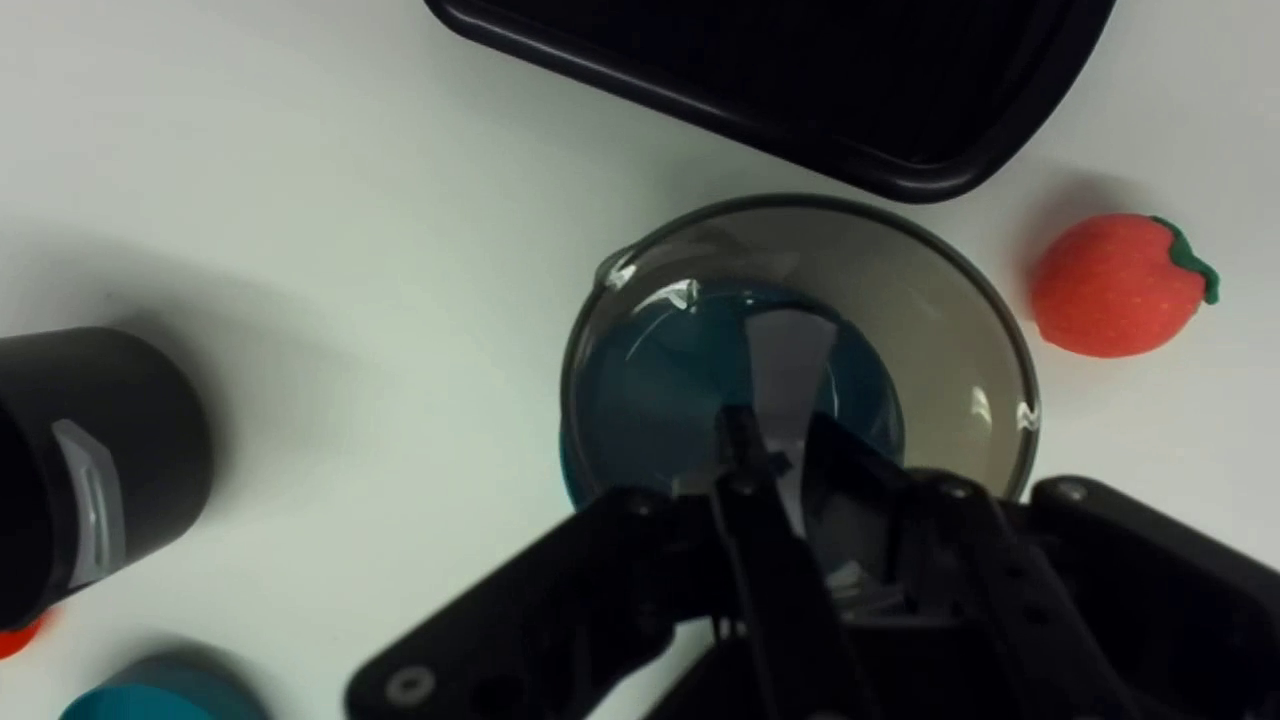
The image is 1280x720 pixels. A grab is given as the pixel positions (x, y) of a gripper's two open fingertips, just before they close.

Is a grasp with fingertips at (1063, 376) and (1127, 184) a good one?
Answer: Yes

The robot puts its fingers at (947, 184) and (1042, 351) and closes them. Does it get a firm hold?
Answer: No

